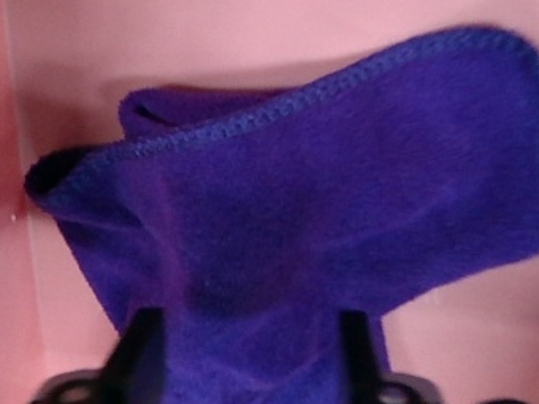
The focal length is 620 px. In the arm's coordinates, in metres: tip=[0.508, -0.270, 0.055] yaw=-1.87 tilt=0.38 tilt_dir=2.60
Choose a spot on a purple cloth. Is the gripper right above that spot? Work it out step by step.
Purple cloth: pixel (254, 214)
Where the gripper would land: (261, 311)
Offset right in the image ≈ -0.003 m
Offset up in the image ≈ 0.025 m
Image right, in the arm's axes = (cos(yaw), sin(yaw)) = (cos(-1.87), sin(-1.87)) = (-0.295, -0.956)
Image up, in the arm's axes = (-sin(yaw), cos(yaw)) = (0.956, -0.295)
Move = offset right * image right + offset up * image up = -0.003 * (-0.295, -0.956) + 0.025 * (0.956, -0.295) = (0.025, -0.005) m
Goal = tip + move = (0.508, -0.270) + (0.025, -0.005) = (0.533, -0.275) m
Length of the move = sqrt(0.025^2 + (-0.005)^2) = 0.025 m
Lined up (within 0.02 m)? 0.025 >= 0.02, so no
